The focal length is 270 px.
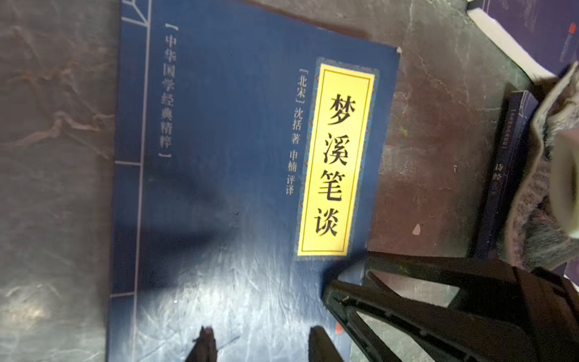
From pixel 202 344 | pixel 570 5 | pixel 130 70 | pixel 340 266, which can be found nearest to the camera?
pixel 202 344

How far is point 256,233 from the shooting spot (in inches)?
5.40

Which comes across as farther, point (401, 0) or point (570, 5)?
point (570, 5)

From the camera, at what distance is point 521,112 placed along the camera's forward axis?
249 millimetres

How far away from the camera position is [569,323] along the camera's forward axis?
0.136 metres

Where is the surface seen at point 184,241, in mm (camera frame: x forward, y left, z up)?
(120, 49, -26)

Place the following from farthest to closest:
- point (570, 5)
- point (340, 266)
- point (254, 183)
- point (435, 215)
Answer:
point (570, 5) > point (435, 215) > point (340, 266) > point (254, 183)

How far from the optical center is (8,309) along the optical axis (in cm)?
8.9

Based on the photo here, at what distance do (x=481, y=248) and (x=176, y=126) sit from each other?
0.862 feet

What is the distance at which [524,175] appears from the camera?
0.818 feet

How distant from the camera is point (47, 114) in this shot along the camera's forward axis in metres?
0.091

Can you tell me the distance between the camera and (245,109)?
0.421 feet

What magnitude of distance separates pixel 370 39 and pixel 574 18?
8.89 inches

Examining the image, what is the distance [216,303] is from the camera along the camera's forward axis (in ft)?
0.429

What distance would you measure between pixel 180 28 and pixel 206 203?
72 mm

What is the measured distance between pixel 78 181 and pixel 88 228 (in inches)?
0.72

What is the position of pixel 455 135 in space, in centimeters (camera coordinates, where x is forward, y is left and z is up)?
(22.5, -12.7, 3.3)

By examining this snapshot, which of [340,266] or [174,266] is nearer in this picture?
[174,266]

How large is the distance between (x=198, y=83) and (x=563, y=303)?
204 millimetres

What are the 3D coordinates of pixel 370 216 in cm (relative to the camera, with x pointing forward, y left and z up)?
(17.4, -4.9, -2.1)

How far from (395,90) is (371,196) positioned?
6.8cm

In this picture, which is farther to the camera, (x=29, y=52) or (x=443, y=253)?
(x=443, y=253)

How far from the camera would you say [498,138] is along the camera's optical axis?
0.855 ft
